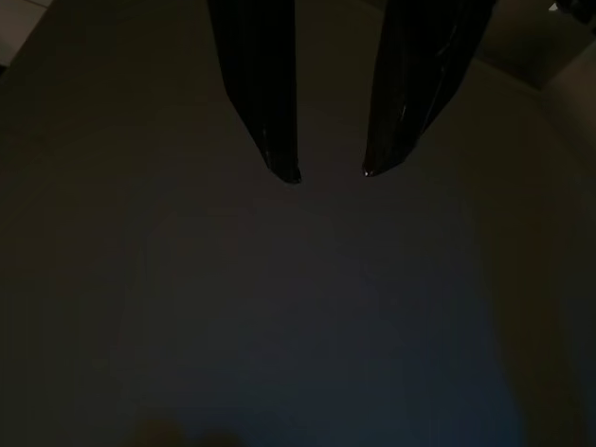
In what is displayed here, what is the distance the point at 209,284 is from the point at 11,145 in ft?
0.561

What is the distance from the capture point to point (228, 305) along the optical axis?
0.274 m

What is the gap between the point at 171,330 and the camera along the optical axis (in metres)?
0.246

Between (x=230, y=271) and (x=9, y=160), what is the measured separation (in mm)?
171

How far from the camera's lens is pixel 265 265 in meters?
0.307

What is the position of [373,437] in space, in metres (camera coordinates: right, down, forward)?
(0.054, 0.154, 0.270)

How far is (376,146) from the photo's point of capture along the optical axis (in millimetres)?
97

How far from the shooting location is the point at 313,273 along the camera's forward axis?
1.064 ft

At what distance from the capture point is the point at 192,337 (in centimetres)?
25.0

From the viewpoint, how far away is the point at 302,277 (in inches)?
12.49

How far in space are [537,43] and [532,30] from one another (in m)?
0.035

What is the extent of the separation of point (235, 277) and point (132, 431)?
117mm

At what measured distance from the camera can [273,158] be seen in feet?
0.292

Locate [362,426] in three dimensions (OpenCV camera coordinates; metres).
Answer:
(0.046, 0.146, 0.270)

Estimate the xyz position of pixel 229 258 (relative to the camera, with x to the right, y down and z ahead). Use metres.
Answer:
(-0.053, 0.027, 0.295)

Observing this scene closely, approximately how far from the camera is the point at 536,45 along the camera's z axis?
0.910 metres
